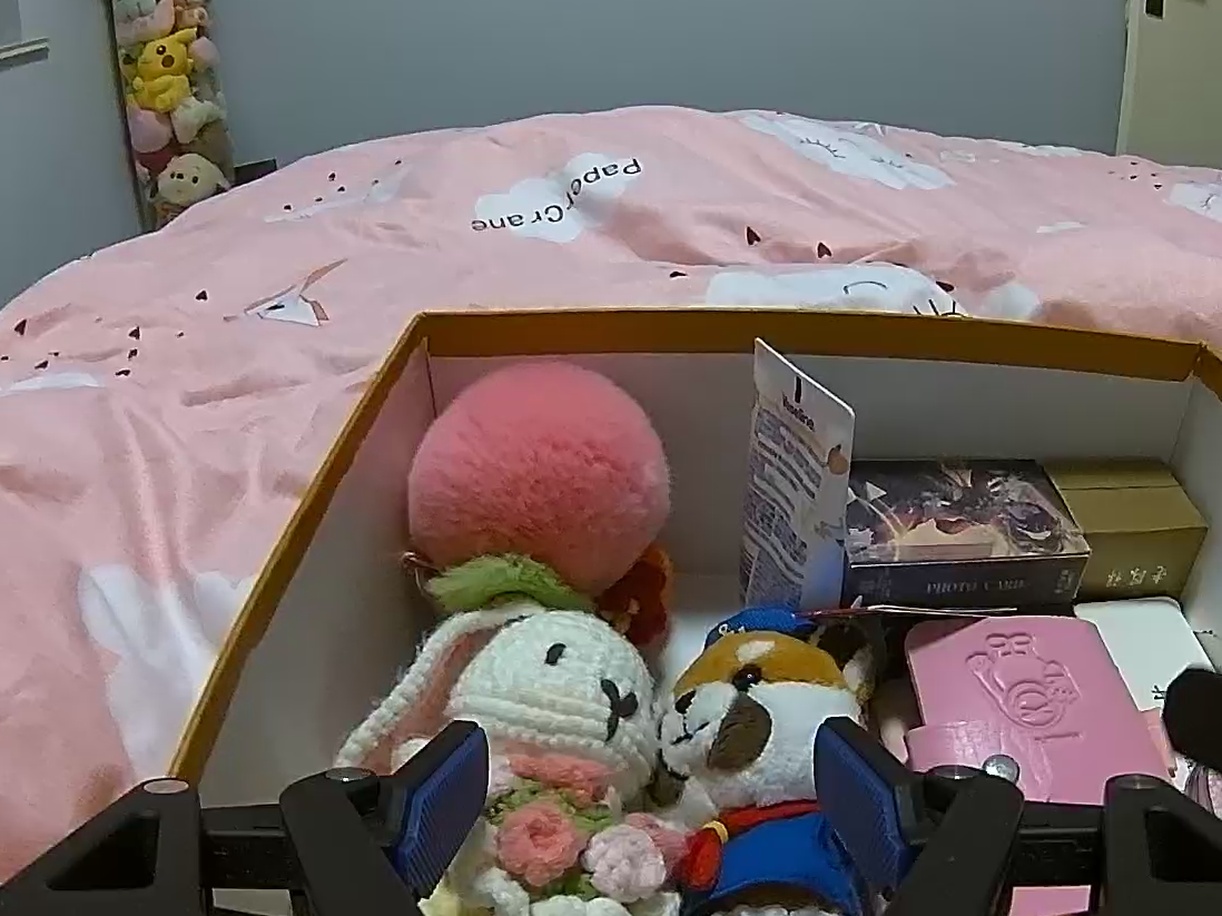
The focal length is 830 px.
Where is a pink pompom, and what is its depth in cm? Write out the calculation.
Position in the image: (542, 485)
Opposite edges: (416, 448), (669, 496)
Size in the image = sqrt((669 - 416)^2 + (496 - 448)^2) = 258 px
Actual size: about 8.0 cm
Distance = focal length * actual size / size in the image = 830 * 8.0 / 258 = 25.7 cm
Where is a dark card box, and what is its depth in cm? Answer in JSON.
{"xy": [965, 530], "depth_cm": 26.7}
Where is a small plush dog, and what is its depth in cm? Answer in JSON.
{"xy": [754, 721], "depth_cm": 20.6}
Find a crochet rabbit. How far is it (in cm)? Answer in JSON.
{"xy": [542, 688], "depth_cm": 20.5}
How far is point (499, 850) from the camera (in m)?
0.16
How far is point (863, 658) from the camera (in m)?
0.22
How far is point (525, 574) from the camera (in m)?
0.23
